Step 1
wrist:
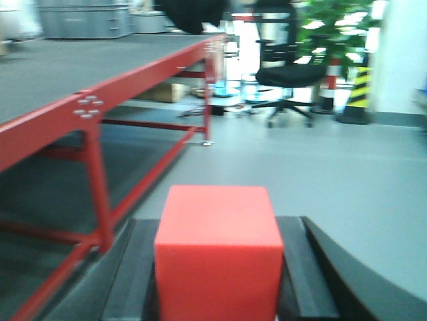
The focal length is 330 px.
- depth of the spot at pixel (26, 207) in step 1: 1.87 m.
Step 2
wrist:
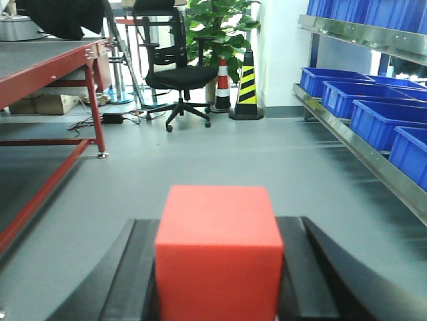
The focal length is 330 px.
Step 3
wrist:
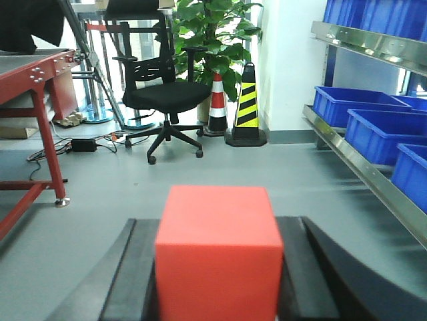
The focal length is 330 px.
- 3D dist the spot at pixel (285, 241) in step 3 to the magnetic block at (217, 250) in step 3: 0.02 m.
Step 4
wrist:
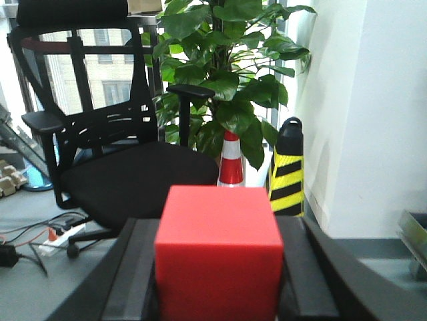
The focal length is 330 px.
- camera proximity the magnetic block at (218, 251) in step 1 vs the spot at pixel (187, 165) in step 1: The magnetic block at (218, 251) in step 1.
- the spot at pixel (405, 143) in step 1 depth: 2.53 m.
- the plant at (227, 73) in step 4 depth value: 1.44 m.
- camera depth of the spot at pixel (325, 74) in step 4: 1.39 m.
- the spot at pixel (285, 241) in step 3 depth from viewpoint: 0.09 m.
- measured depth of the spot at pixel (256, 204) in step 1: 0.10 m.
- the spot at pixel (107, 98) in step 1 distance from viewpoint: 1.23 m.
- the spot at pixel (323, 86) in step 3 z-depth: 2.19 m.
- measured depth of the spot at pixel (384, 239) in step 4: 1.37 m.
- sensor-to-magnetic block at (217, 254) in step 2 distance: 0.08 m.
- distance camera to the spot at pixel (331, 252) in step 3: 0.08 m.
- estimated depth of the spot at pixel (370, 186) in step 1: 1.99 m.
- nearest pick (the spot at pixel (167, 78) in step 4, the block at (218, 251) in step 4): The block at (218, 251) in step 4.
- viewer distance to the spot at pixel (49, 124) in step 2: 3.18 m.
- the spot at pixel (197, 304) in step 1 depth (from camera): 0.09 m.
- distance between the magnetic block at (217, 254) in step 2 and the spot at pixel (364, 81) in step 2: 2.63 m.
